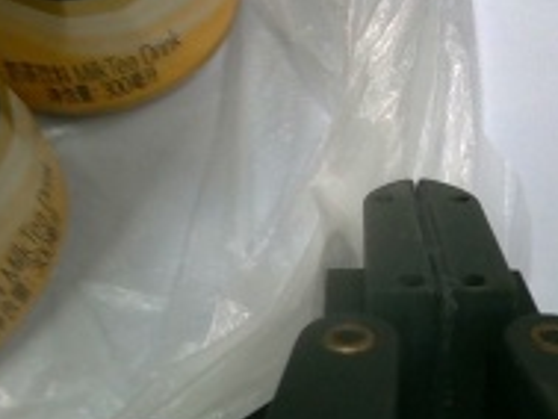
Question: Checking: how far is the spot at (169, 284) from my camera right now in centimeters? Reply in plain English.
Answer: From where the picture was taken, the spot at (169, 284) is about 9.8 cm away.

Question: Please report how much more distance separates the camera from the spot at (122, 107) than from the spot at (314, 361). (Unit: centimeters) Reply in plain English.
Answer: From the camera, the spot at (122, 107) is more distant than the spot at (314, 361) by 6.3 cm.

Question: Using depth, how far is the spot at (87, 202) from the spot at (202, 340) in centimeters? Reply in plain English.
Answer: distance from the spot at (87, 202) to the spot at (202, 340) is roughly 4.5 cm

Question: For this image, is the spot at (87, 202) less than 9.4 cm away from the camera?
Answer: no

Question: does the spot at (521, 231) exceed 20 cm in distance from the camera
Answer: no

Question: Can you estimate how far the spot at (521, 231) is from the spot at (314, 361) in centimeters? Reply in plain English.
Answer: Taking depth into account, the spot at (314, 361) and the spot at (521, 231) are 6.6 cm apart.

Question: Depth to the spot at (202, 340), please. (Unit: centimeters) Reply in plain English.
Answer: The distance between the camera and the spot at (202, 340) comes out to 9.4 cm.

